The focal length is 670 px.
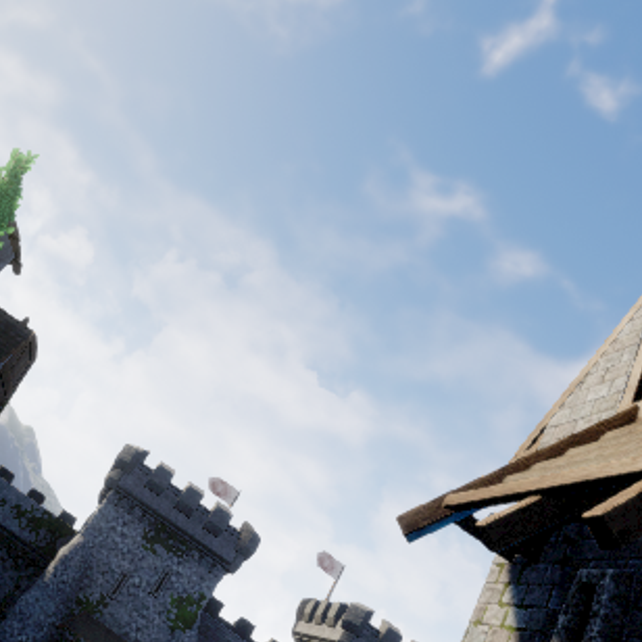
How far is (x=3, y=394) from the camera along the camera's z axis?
83.8ft

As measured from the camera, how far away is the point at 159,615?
44.1m

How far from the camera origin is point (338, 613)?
50.6m

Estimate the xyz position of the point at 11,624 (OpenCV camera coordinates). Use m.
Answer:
(-19.69, 19.19, 39.87)

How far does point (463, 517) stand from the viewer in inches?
232

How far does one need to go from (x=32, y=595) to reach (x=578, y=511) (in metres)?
44.9

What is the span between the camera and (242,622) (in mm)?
52639

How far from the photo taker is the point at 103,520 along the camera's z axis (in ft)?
147

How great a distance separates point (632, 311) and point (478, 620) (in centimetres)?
331

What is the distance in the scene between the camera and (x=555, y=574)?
5.45 meters

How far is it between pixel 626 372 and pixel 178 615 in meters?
44.7

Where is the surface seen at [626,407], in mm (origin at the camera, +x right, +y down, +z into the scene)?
(2516, 733, 6095)

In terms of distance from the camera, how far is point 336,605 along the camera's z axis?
5121 cm

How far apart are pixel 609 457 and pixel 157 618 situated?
45506 millimetres

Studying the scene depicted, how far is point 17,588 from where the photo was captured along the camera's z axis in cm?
4385

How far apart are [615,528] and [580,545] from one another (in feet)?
6.46

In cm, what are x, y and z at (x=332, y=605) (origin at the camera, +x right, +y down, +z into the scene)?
(46, 2178, 5186)
